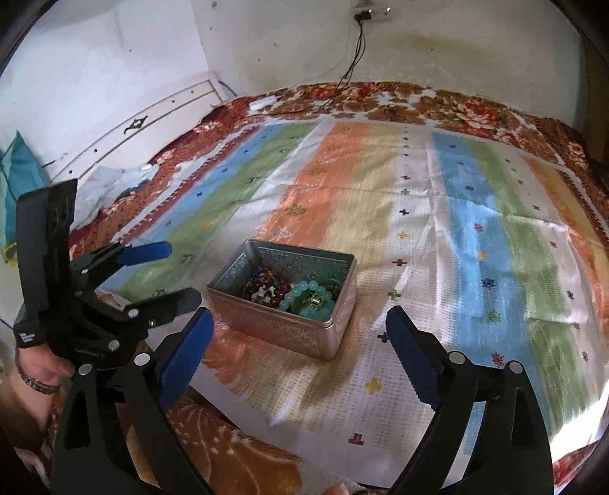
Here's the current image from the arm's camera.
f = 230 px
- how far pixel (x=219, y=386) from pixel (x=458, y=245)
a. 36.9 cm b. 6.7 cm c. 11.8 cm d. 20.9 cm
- a
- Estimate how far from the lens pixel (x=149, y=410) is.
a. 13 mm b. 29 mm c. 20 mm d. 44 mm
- d
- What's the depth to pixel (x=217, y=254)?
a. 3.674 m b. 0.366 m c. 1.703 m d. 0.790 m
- b
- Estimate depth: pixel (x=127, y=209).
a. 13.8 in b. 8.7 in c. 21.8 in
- c
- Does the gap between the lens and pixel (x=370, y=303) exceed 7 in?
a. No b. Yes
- b
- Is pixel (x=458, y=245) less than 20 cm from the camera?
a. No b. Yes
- a
